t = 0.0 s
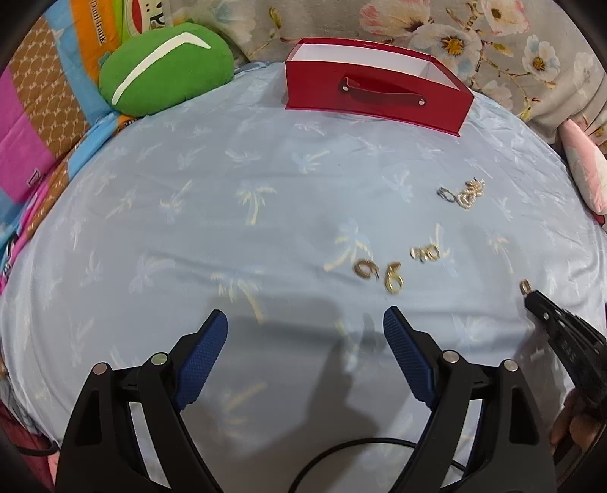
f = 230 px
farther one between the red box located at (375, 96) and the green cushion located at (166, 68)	green cushion
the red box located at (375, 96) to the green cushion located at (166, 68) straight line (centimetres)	46
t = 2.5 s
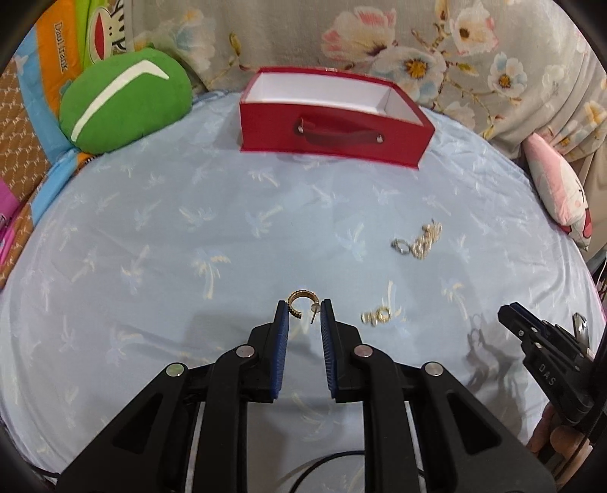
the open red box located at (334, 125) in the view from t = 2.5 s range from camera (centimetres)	33
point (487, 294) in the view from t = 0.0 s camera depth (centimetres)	16
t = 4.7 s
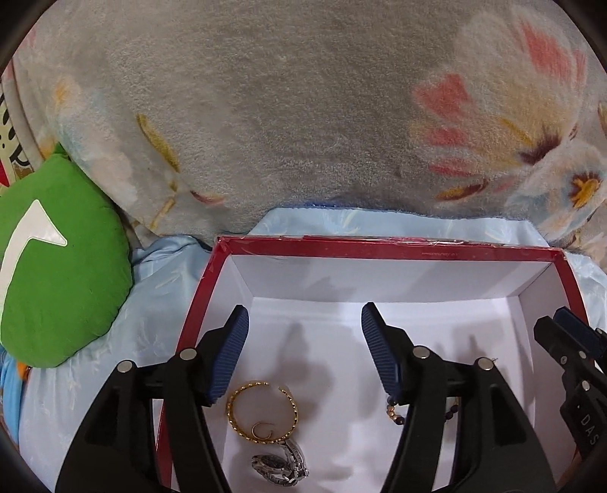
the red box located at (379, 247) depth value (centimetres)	15
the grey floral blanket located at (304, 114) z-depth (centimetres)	15
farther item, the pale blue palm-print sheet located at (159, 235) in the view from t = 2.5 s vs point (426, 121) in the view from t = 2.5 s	point (426, 121) in the view from t = 2.5 s
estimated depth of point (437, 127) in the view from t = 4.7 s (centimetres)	14
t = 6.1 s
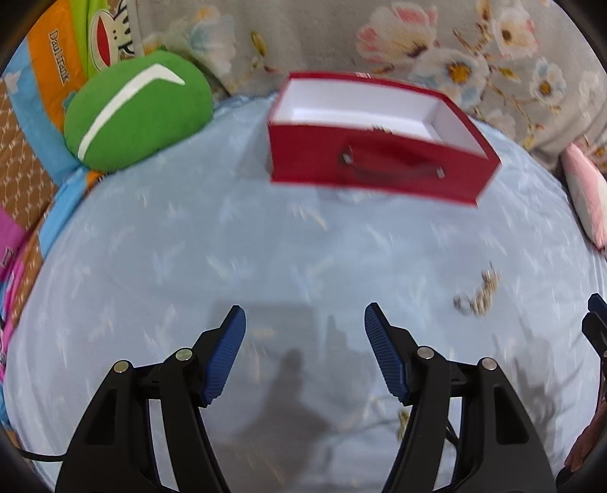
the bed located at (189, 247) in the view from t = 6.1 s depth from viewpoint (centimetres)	24
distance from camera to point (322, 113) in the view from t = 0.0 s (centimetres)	34
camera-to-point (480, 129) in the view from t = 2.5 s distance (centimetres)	53
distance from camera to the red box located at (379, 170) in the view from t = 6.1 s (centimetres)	28
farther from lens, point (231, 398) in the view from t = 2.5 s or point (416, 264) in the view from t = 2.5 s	point (416, 264) in the view from t = 2.5 s
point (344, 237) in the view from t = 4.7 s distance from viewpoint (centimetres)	16
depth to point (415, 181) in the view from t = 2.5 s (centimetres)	36
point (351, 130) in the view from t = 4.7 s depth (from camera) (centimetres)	16
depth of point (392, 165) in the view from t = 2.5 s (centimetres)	38
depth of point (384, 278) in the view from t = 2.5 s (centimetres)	23
